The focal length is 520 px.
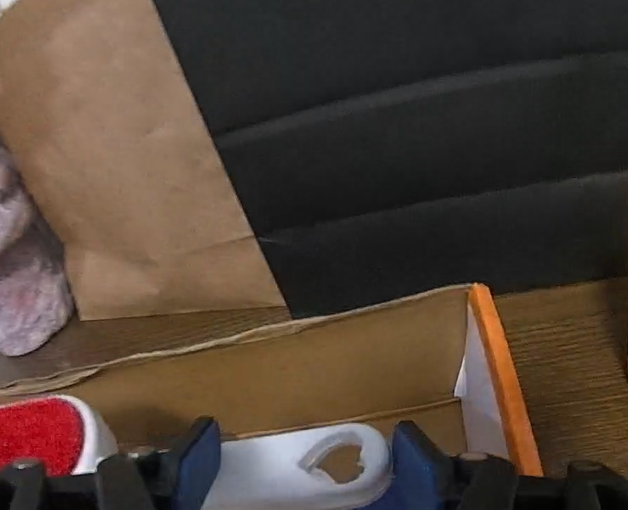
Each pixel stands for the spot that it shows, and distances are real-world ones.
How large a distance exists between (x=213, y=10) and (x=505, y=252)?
0.195 m

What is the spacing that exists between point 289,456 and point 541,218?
0.615 feet

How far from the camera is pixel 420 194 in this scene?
0.263 meters

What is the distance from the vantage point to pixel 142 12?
273mm

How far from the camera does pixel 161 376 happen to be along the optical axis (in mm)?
233

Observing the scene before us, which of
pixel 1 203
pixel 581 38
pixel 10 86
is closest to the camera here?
pixel 581 38

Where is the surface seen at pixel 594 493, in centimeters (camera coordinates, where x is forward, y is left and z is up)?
(7.3, -4.8, -3.9)

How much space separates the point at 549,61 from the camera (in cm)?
20.9

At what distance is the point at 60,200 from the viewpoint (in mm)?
376

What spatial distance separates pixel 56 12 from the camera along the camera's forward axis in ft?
0.932

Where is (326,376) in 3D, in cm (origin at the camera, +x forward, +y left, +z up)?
(22.0, -0.5, -5.2)

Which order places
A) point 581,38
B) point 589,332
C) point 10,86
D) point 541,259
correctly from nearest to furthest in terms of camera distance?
point 581,38, point 589,332, point 541,259, point 10,86

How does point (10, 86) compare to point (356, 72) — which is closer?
point (356, 72)

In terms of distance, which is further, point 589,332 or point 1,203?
point 1,203

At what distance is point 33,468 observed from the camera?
3.13 inches

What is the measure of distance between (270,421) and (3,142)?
339 millimetres

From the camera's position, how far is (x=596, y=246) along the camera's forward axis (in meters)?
0.255

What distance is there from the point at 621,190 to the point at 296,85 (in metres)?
0.172

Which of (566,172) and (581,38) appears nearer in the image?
(581,38)

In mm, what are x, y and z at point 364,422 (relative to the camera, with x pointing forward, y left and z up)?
(234, -24, -77)

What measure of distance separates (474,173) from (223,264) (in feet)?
0.566

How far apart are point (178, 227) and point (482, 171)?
0.195m

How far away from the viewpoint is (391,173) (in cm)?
26.1
